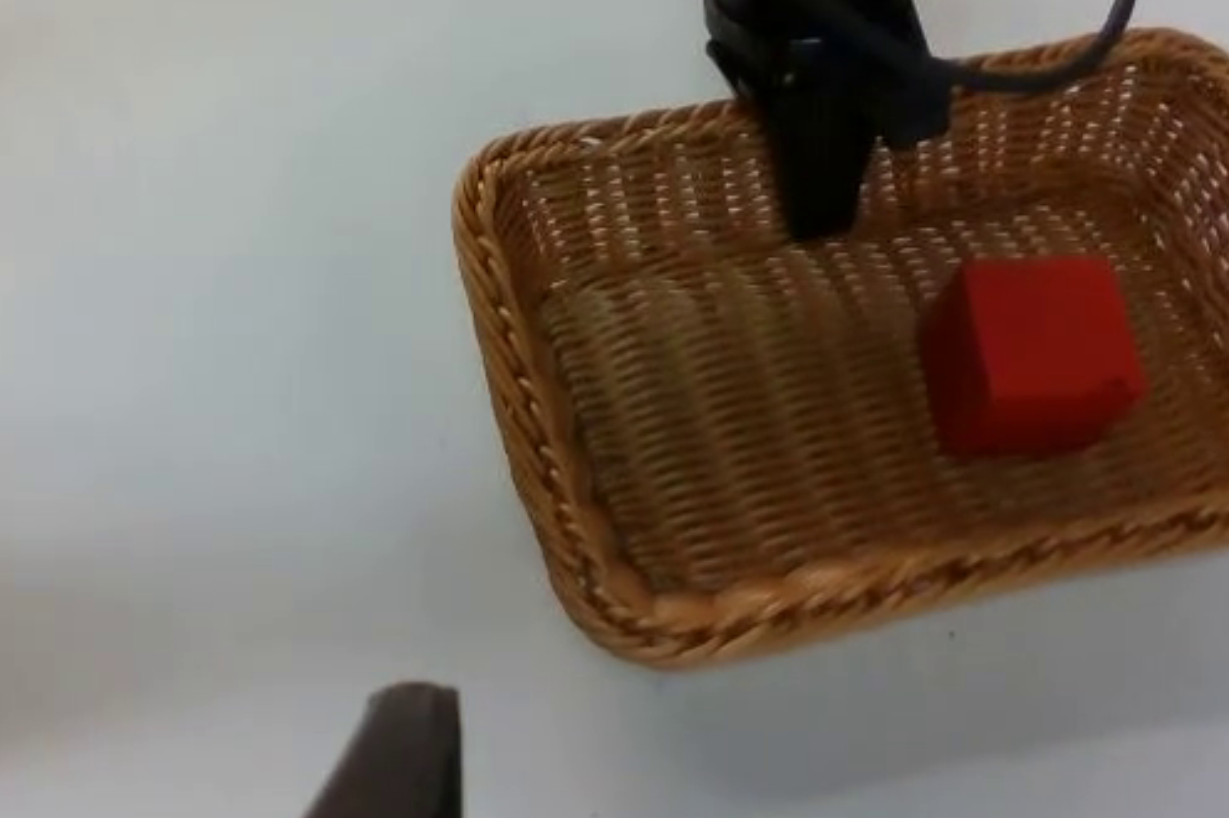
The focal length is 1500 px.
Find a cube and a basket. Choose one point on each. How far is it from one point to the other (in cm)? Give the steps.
Cube: at (1029, 355), depth ~ 47.8 cm
Basket: at (516, 360), depth ~ 47.0 cm
Offset across the image ~ 16.1 cm
Depth offset = 47.8 - 47.0 = 0.8 cm
Straight-line distance = sqrt(offset across the image**2 + depth offset**2) = sqrt(16.1**2 + 0.8**2) = 16.1 cm
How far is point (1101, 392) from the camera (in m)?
0.47
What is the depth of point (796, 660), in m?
0.49
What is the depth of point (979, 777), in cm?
48.2
